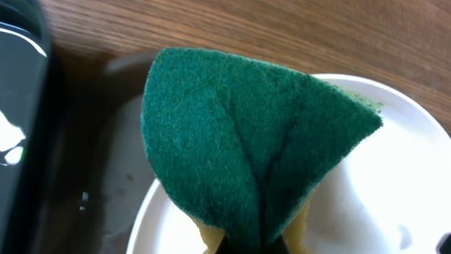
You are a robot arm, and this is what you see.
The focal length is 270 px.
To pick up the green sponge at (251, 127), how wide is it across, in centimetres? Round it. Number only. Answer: 6
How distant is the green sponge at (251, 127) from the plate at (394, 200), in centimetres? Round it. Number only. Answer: 13
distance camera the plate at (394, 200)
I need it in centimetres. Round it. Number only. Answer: 17
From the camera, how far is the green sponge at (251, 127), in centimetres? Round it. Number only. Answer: 8
